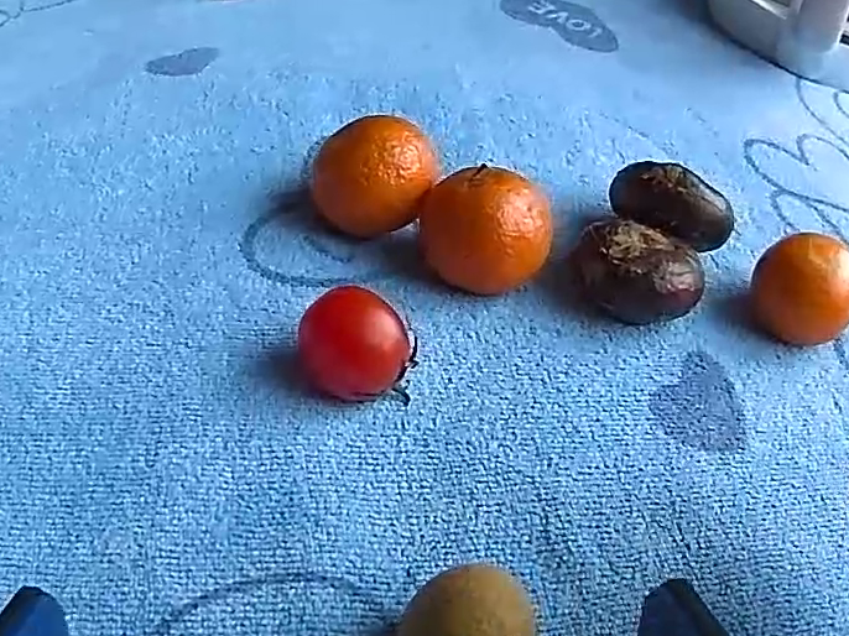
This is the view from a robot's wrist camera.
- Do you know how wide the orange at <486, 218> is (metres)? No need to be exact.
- It measures about 0.04 m.
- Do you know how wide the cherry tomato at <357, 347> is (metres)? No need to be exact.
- It measures about 0.03 m.
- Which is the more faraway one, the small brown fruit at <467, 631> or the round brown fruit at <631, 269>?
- The round brown fruit is deeper.
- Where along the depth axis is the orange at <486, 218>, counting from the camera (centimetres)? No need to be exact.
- 21 cm.
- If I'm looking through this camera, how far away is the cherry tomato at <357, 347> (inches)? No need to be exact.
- 7 in from the camera.
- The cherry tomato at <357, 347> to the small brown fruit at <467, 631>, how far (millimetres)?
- They're about 74 mm apart.
